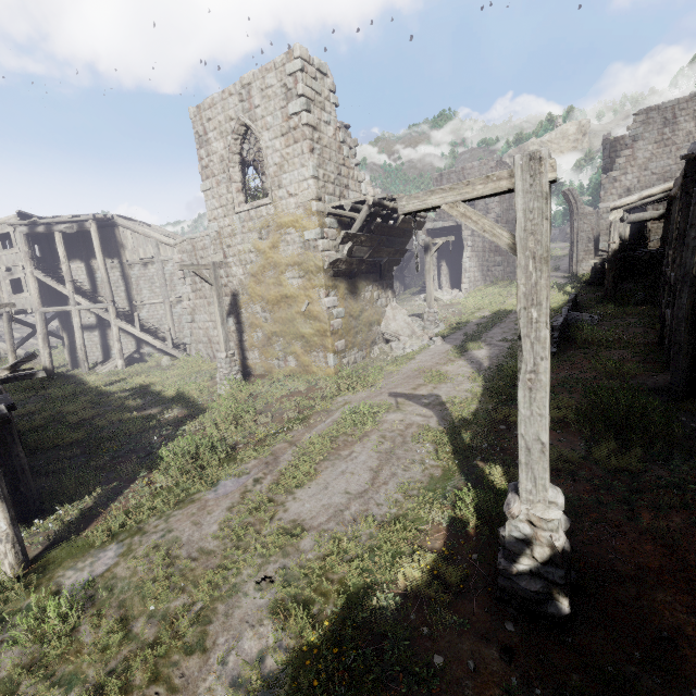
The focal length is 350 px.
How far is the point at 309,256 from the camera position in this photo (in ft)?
42.1

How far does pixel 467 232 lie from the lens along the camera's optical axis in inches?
1088

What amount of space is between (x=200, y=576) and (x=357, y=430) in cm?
450

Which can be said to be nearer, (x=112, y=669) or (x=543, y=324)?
(x=543, y=324)

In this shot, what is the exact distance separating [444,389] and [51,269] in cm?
2708

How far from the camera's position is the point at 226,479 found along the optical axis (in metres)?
7.07

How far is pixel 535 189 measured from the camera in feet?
10.6

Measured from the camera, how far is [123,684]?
3.55m

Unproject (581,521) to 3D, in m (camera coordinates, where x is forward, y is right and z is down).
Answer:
(5.07, 3.40, 2.53)

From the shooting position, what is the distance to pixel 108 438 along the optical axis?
10977mm

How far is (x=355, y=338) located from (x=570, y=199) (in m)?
24.5

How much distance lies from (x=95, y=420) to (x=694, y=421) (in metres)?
17.2

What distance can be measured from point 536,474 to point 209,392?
14054 millimetres

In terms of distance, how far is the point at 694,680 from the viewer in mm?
3143

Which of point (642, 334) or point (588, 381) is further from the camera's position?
point (642, 334)

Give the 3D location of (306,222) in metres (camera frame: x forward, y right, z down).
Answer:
(12.60, -1.52, -4.55)

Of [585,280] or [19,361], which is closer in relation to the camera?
[19,361]

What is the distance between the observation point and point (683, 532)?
184 inches

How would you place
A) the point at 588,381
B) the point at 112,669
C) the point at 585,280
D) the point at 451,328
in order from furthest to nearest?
the point at 585,280 > the point at 451,328 > the point at 588,381 > the point at 112,669

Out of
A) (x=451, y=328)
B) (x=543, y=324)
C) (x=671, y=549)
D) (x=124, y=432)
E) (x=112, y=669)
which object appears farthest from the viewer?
(x=451, y=328)

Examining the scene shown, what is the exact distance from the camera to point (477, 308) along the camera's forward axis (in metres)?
22.6

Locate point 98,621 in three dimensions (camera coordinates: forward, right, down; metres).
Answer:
(4.30, -3.08, 3.38)

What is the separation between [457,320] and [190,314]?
15.1 meters
